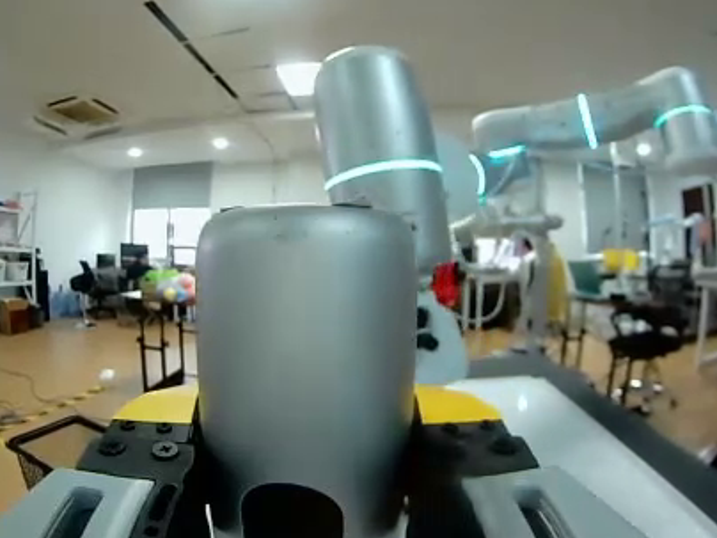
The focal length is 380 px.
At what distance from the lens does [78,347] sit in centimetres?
292.7

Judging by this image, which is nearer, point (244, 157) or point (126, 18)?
point (126, 18)

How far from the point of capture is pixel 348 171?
27.4 centimetres

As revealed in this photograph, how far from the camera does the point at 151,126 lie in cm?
381.2

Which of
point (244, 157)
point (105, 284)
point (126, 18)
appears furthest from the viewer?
point (244, 157)

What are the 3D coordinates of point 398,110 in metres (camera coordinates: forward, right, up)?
(0.269, 0.033, 0.119)

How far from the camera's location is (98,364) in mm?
2589

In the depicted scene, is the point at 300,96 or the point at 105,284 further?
the point at 105,284

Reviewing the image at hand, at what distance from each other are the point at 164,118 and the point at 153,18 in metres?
1.993

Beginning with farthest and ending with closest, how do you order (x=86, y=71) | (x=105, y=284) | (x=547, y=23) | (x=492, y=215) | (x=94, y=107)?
(x=105, y=284), (x=94, y=107), (x=86, y=71), (x=547, y=23), (x=492, y=215)

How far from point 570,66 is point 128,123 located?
482.7 centimetres

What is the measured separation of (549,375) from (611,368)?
1666 mm

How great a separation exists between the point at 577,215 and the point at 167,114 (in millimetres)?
5558

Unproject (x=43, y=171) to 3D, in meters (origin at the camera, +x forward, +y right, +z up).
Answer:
(3.556, -4.136, 1.185)

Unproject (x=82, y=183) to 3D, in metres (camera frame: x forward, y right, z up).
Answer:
(4.253, -3.952, 1.141)

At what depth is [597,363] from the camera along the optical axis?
108.34 inches

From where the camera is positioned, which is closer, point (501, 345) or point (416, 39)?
point (416, 39)

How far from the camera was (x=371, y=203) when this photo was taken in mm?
268

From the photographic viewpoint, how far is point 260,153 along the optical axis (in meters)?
4.911

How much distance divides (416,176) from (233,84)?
137.76 inches

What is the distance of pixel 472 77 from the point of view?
3072 mm

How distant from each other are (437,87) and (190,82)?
2389 millimetres

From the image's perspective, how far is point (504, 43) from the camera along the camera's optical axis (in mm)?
2455
